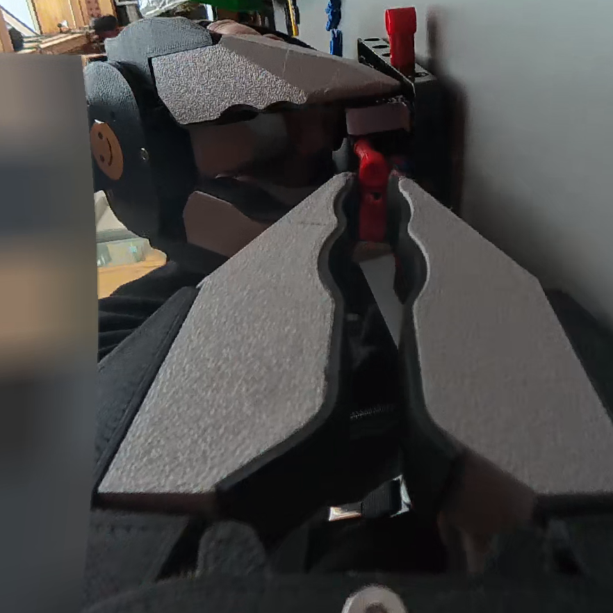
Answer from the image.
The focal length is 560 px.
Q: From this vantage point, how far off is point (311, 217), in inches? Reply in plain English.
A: Around 4.5 inches.
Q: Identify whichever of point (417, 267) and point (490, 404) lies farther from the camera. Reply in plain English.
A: I think point (417, 267).
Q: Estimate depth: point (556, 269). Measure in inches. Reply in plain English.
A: Looks like 4.1 inches.
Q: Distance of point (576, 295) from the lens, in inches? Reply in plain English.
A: 3.8 inches from the camera.
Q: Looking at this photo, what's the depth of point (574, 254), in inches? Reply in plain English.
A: Maybe 3.7 inches.
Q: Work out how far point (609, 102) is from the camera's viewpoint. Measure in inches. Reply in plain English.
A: That's 3.0 inches.
